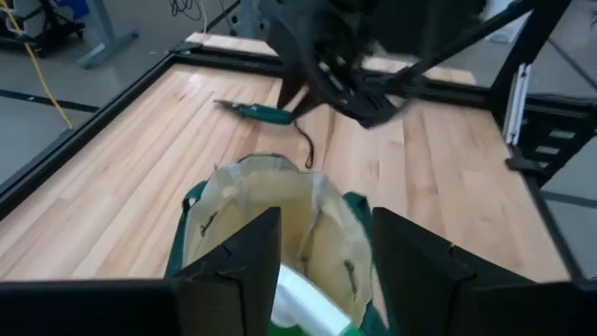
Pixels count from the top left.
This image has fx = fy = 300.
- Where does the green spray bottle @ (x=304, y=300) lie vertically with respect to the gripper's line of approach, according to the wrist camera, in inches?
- Down 3.2 inches
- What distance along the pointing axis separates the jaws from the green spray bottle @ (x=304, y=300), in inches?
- 1.9 inches
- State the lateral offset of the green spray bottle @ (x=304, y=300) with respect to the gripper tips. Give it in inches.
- Left 0.3 inches
